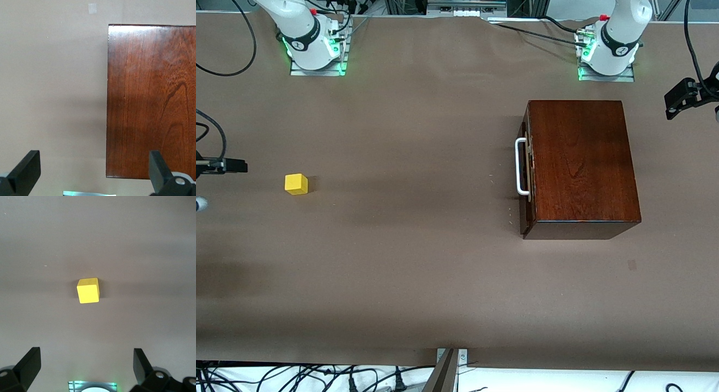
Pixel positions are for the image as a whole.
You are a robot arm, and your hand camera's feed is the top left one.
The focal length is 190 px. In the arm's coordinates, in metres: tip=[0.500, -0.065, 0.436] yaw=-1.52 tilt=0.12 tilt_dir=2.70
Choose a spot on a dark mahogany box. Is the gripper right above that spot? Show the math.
Dark mahogany box: pixel (169, 102)
Going straight down, the gripper lands at: (107, 93)
Error right in the picture ≈ 0.130 m
Error up in the picture ≈ -0.022 m
Picture right, in the arm's axes = (cos(yaw), sin(yaw)) = (cos(-1.52), sin(-1.52)) = (0.051, -0.999)
Picture up, in the arm's axes = (-sin(yaw), cos(yaw)) = (0.999, 0.051)
Move = error right × picture right + error up × picture up = 0.130 × (0.051, -0.999) + (-0.022) × (0.999, 0.051) = (-0.015, -0.131) m
Target = tip + move = (0.500, -0.065) + (-0.015, -0.131) = (0.485, -0.196) m
Distance to move = √((-0.015)² + (-0.131)²) = 0.132 m
Lined up (within 0.02 m)? 0.132 ≥ 0.02, so no
